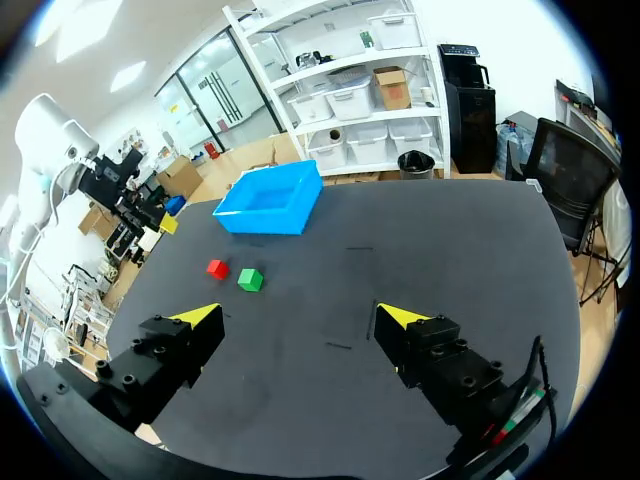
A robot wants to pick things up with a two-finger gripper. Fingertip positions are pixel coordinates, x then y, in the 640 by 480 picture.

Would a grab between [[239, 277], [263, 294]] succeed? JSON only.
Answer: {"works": true}

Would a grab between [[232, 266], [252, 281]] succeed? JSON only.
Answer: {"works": false, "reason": "finger_hits_object"}

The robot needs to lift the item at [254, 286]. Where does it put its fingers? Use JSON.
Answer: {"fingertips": [[236, 291], [271, 275]]}

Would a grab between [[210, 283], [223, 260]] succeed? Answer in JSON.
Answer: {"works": true}

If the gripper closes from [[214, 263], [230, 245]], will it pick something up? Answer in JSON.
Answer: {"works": false, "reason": "misses"}

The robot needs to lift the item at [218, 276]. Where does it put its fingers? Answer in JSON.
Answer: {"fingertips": [[211, 281], [228, 261]]}

